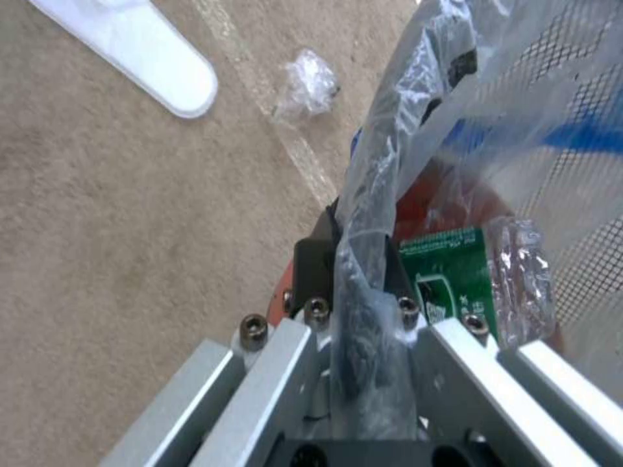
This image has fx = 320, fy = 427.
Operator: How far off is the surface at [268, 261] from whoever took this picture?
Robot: around 44.2 centimetres
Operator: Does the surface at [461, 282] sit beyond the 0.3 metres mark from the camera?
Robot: no
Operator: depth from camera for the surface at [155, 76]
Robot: around 41.0 centimetres
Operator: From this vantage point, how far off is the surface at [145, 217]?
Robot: around 37.4 centimetres
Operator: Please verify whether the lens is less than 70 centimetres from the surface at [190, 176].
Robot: yes
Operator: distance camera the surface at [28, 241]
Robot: around 31.5 centimetres
